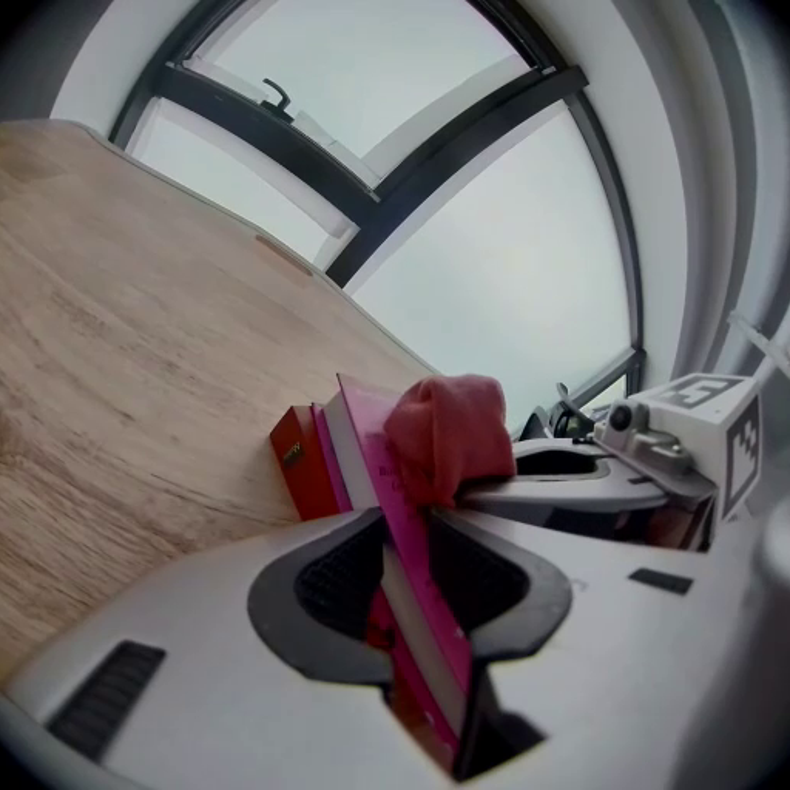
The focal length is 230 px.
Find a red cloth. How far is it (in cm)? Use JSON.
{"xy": [446, 432], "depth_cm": 10.2}
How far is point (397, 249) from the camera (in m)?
0.73
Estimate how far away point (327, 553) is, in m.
0.07
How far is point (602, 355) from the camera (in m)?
1.28
